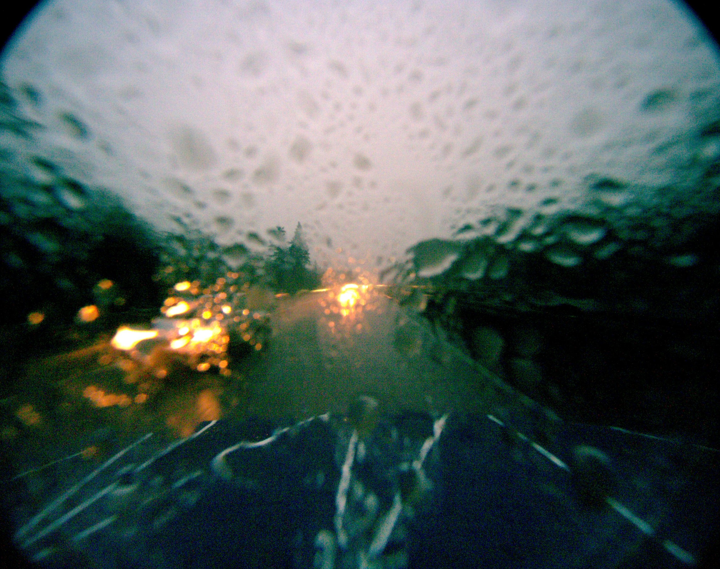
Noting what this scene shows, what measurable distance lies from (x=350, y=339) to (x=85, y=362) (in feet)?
21.6

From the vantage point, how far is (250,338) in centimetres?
644

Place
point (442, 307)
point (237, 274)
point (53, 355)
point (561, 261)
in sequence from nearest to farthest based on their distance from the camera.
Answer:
1. point (53, 355)
2. point (442, 307)
3. point (561, 261)
4. point (237, 274)

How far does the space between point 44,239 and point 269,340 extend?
98.8 feet

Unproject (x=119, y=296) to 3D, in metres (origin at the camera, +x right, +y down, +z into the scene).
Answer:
(-21.32, 0.78, 22.25)

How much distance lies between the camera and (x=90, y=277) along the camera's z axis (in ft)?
70.2

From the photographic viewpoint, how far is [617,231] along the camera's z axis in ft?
136

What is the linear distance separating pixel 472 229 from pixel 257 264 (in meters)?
62.7

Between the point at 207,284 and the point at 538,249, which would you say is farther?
the point at 207,284

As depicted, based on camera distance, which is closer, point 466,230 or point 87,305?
point 87,305

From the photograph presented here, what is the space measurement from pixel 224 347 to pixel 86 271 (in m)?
26.0

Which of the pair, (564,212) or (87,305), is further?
(564,212)

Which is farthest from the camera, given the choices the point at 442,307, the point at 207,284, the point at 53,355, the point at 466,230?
the point at 466,230

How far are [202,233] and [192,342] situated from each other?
230ft

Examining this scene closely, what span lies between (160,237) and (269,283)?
1619 inches

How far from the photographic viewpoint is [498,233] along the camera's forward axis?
55368 mm

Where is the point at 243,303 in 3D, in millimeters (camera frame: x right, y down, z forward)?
(-3001, 422, 6437)

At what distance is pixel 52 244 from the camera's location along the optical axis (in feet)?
74.6

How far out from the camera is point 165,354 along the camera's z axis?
183 inches

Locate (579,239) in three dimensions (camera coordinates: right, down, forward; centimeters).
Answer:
(3316, -724, 3846)

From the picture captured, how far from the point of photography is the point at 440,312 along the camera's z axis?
12073mm

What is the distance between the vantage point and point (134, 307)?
23430 mm

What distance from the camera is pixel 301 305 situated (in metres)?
22.0
